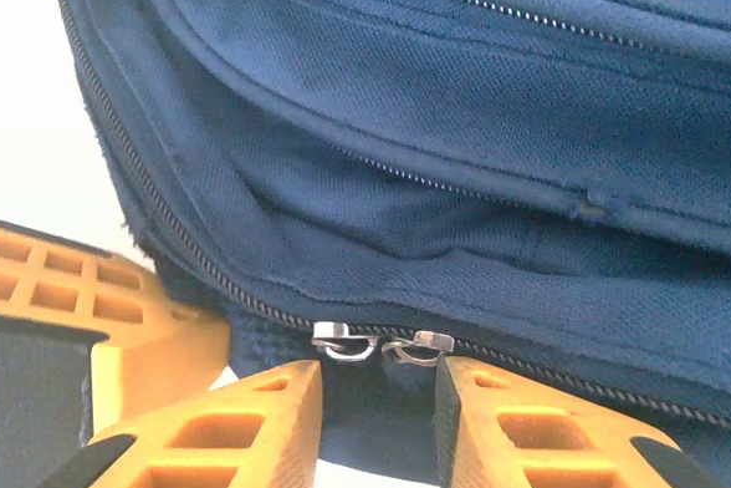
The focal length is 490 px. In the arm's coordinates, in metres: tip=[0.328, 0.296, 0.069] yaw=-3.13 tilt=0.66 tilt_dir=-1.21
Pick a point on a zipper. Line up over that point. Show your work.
Zipper: pixel (336, 337)
Going straight down, the gripper lands at: (387, 377)
Gap right in the image ~ -0.009 m
Gap up in the image ~ 0.008 m
Image right, in the arm's axes = (cos(yaw), sin(yaw)) = (cos(-3.13), sin(-3.13)) = (-1.000, -0.012)
Image up, in the arm's axes = (-sin(yaw), cos(yaw)) = (0.012, -1.000)
Move = gap right * image right + gap up * image up = -0.009 * (-1.000, -0.012) + 0.008 * (0.012, -1.000) = (0.009, -0.008) m
New position = tip + move = (0.328, 0.296) + (0.009, -0.008) = (0.337, 0.288) m
Length of the move = sqrt(0.009**2 + (-0.008)**2) = 0.012 m
Already lined up (within 0.02 m)? 0.012 < 0.02, so yes
